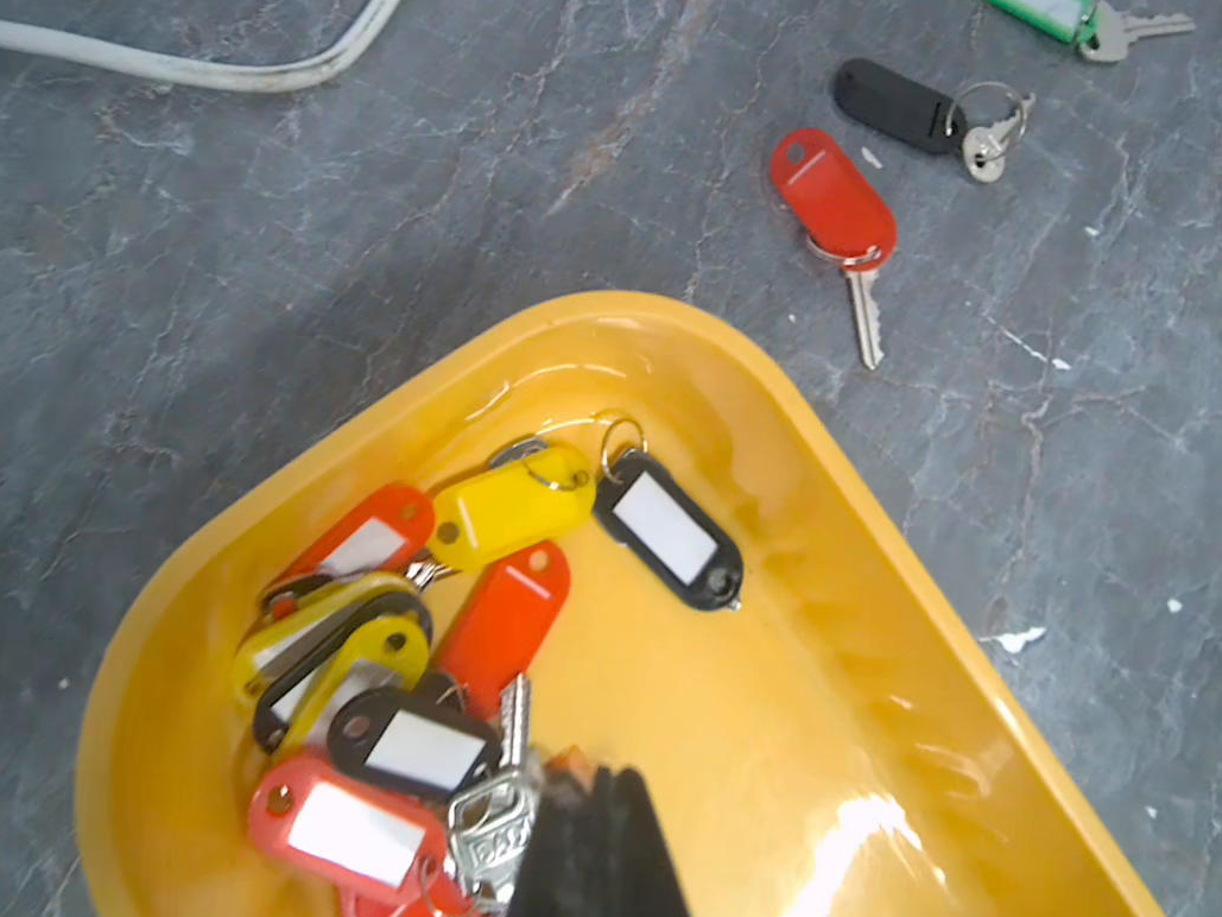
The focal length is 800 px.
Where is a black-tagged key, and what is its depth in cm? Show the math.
Pixel: (649, 511)
Endpoints: (605, 473), (739, 594)
Span in pixels = √((739 − 605)² + (594 − 473)²) = 181 px
True span ≈ 4.9 cm
Depth = focal length × true span / span in pixels = 800 × 4.9 / 181 = 21.7 cm
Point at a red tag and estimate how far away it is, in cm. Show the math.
Pixel: (514, 605)
Endpoints: (466, 602), (541, 645)
Span in pixels = √((541 − 466)² + (645 − 602)²) = 86 px
True span ≈ 2.3 cm
Depth = focal length × true span / span in pixels = 800 × 2.3 / 86 = 21.4 cm
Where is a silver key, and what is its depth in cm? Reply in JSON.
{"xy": [1115, 31], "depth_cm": 29.6}
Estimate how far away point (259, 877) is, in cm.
18.4
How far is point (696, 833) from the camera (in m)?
0.21
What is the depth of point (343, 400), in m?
0.23
